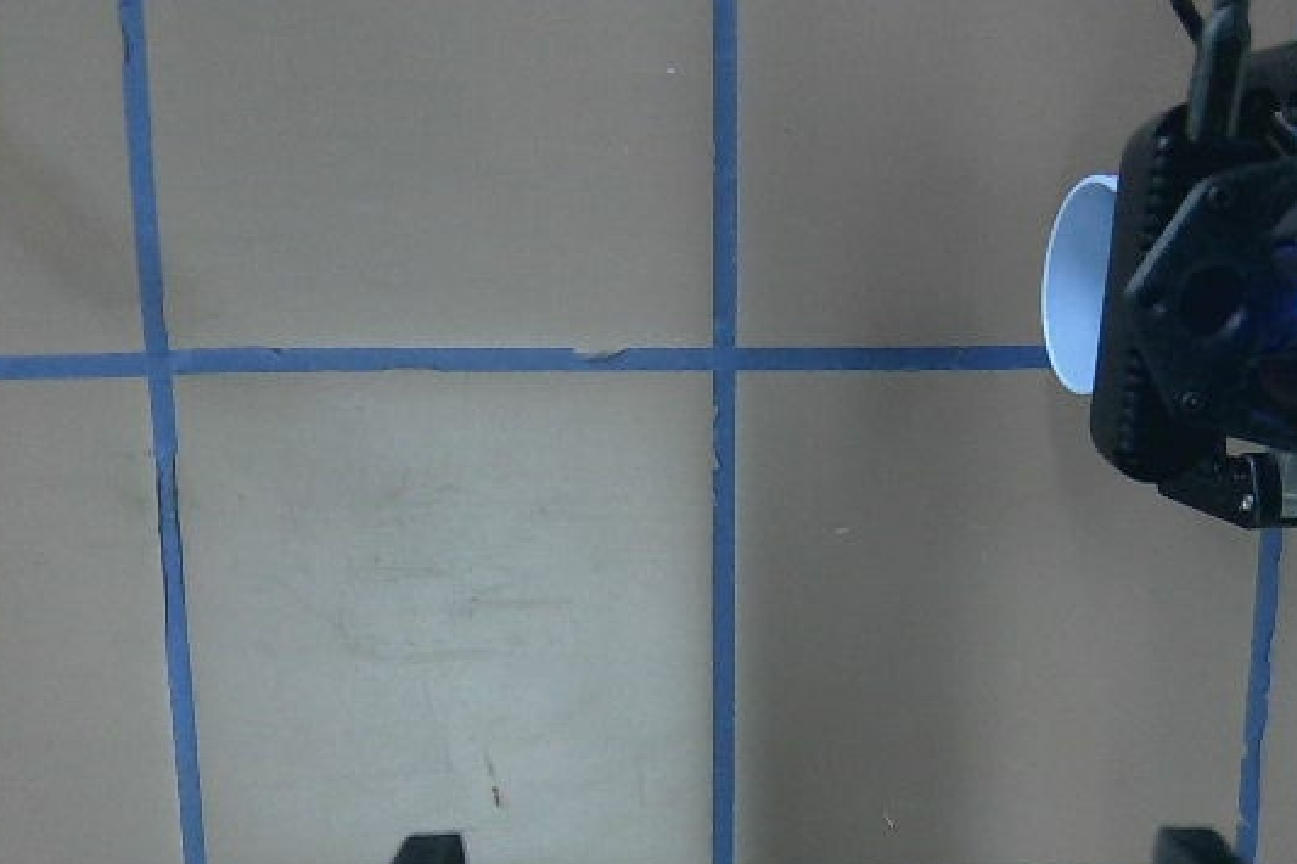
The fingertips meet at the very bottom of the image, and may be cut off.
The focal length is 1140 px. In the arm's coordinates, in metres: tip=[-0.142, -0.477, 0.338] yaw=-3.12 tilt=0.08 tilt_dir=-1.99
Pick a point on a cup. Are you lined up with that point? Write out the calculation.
Cup: at (1071, 276)
Spot straight below the gripper: (744, 561)
Error right in the picture ≈ 0.124 m
Error up in the picture ≈ 0.114 m
Picture right, in the arm's axes = (cos(yaw), sin(yaw)) = (cos(-3.12), sin(-3.12)) = (-1.000, -0.022)
Picture up, in the arm's axes = (-sin(yaw), cos(yaw)) = (0.022, -1.000)
Move = error right × picture right + error up × picture up = 0.124 × (-1.000, -0.022) + 0.114 × (0.022, -1.000) = (-0.121, -0.117) m
New position = tip + move = (-0.142, -0.477) + (-0.121, -0.117) = (-0.263, -0.594) m
Length of the move = √((-0.121)² + (-0.117)²) = 0.168 m
Lined up (within 0.02 m)? 0.168 ≥ 0.02, so no
